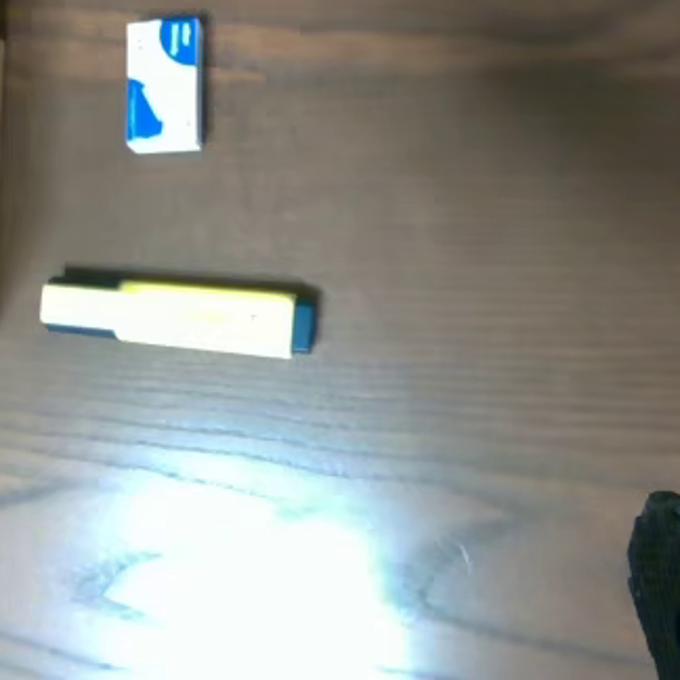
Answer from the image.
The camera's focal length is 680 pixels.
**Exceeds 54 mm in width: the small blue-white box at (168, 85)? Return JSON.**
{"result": false}

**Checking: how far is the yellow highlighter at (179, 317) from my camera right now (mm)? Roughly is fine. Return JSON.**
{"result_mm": 283}

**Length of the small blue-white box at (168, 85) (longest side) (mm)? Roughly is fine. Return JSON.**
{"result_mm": 56}

